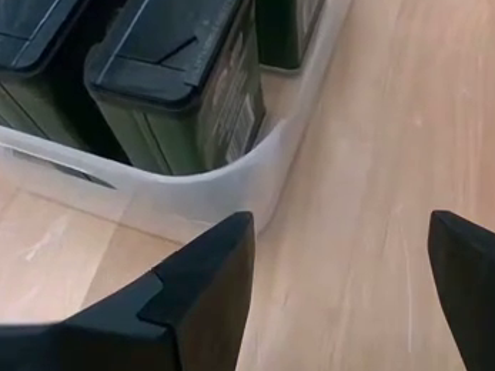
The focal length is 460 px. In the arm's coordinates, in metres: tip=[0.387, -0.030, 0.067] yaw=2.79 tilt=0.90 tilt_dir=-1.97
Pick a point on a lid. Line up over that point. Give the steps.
Lid: pixel (150, 66)
Spot straight below the gripper: (314, 310)
Error right in the image: about -0.046 m
Error up in the image: about 0.038 m
Image right, in the arm's axes = (cos(yaw), sin(yaw)) = (cos(2.79), sin(2.79)) = (-0.939, 0.344)
Image up, in the arm's axes = (-sin(yaw), cos(yaw)) = (-0.344, -0.939)
Move = error right * image right + error up * image up = -0.046 * (-0.939, 0.344) + 0.038 * (-0.344, -0.939) = (0.030, -0.052) m
Target = tip + move = (0.387, -0.030) + (0.030, -0.052) = (0.417, -0.082) m
Distance to move = sqrt(0.030^2 + (-0.052)^2) = 0.060 m
Lined up before moving (within 0.02 m)? 0.060 >= 0.02, so no
